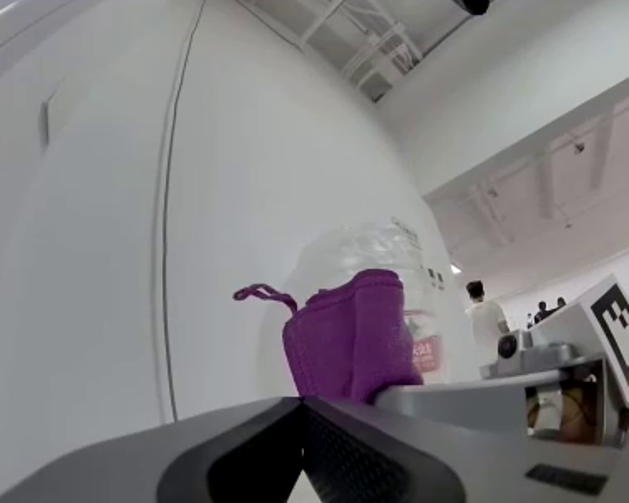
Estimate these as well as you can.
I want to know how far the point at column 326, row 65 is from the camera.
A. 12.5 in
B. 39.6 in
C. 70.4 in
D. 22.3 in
C
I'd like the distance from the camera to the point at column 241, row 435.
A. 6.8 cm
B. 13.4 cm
A
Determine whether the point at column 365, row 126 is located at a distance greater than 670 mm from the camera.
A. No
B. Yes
B
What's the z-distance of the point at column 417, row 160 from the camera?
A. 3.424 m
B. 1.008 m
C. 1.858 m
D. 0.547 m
C
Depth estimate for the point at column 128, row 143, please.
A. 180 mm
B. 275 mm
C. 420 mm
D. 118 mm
C
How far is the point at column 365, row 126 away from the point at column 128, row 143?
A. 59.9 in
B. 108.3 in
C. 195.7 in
A
